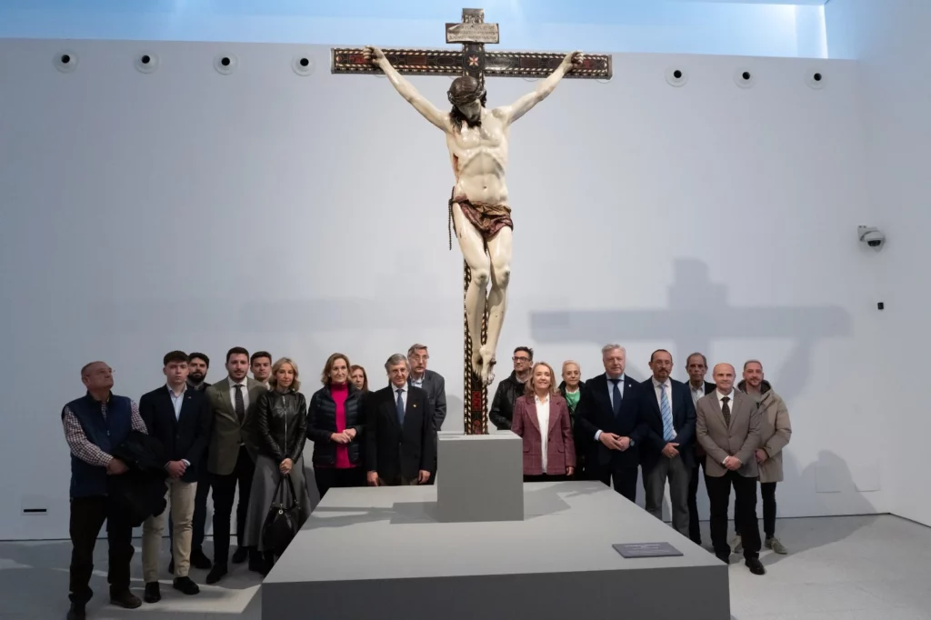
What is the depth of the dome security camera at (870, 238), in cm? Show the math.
Edges: (858, 237), (885, 237)
Physical size ≈ 23.9 cm
Apparent size = 885 − 858 = 27 px
Focal length ≈ 700 px
Distance = focal length × physical size / apparent size = 700 × 23.9 / 27 = 619.6 cm
